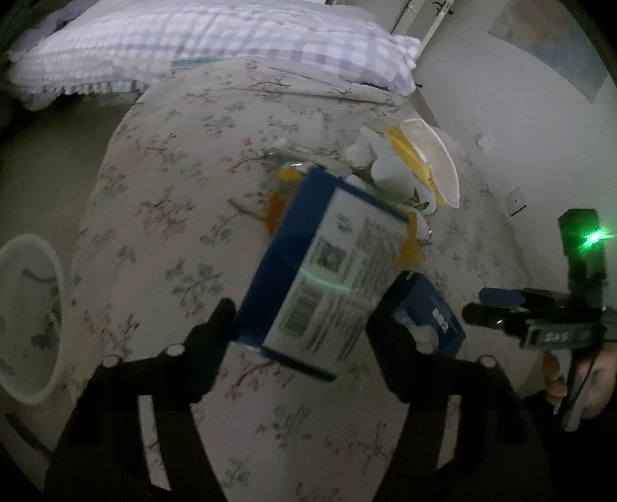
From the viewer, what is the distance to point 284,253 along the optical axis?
0.101 metres

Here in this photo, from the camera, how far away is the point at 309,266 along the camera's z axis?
0.330 ft

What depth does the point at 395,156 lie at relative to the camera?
20.7 centimetres

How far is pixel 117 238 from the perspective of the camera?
6.31 inches

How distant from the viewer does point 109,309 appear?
0.442 ft

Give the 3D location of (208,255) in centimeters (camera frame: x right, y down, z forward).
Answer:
(-7.2, 0.9, 17.8)

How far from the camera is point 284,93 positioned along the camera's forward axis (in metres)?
0.307

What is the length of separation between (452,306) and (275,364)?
0.207 meters

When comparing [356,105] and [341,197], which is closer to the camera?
[341,197]

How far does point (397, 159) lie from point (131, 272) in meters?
0.255

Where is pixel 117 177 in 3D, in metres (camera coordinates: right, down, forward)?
(-0.189, -0.069, 0.185)

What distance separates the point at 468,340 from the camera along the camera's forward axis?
214 millimetres

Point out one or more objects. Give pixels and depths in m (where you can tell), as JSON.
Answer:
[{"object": "checked pillow", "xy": [216, 46], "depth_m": 0.293}, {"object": "large box", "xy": [320, 267], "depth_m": 0.101}, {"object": "floral quilt", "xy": [162, 216], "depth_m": 0.180}, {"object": "pale tub", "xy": [27, 321]}]

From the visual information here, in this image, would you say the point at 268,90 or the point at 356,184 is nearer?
the point at 356,184

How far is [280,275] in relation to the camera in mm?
100

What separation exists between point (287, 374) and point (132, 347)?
0.116 meters

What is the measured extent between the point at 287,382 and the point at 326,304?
92mm

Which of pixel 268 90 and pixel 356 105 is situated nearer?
pixel 268 90
